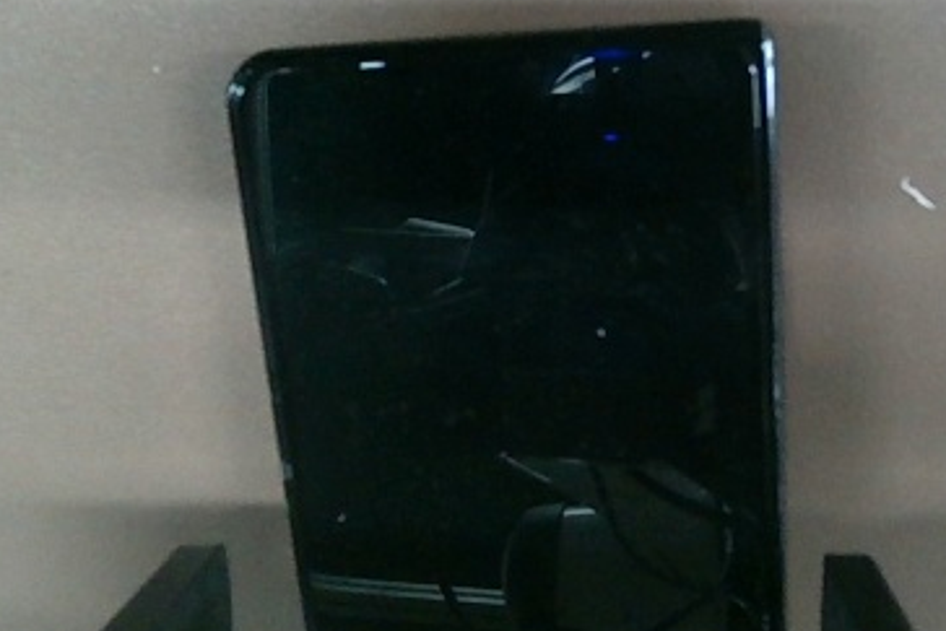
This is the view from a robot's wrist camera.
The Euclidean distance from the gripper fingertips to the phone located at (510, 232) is 6.6 centimeters.
